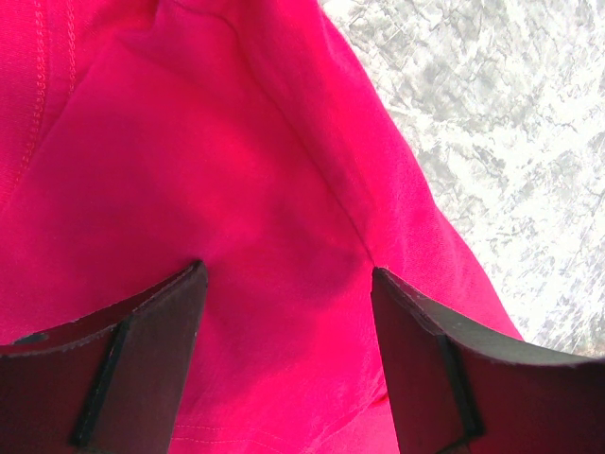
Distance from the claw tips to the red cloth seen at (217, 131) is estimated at six centimetres.
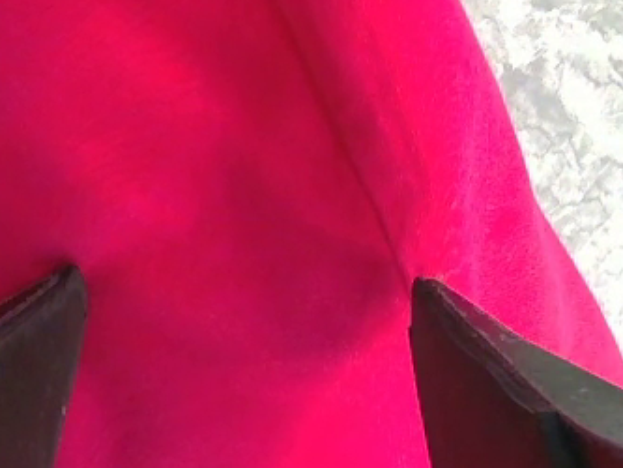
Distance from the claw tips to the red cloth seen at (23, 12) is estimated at seven centimetres.
